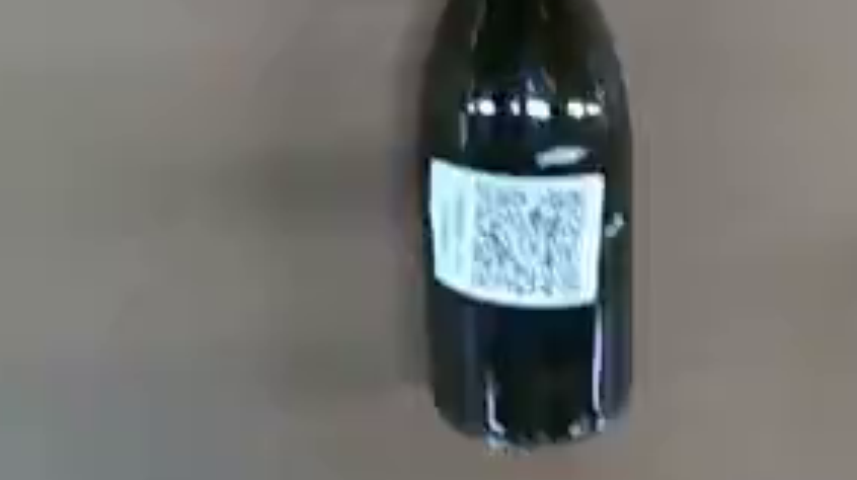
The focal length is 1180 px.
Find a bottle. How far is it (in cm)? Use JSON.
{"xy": [530, 144], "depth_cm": 42.9}
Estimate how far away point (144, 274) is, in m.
0.497
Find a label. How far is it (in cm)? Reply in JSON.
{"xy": [524, 235], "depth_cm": 43.3}
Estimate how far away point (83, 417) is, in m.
0.513
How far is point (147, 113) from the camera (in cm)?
47.6
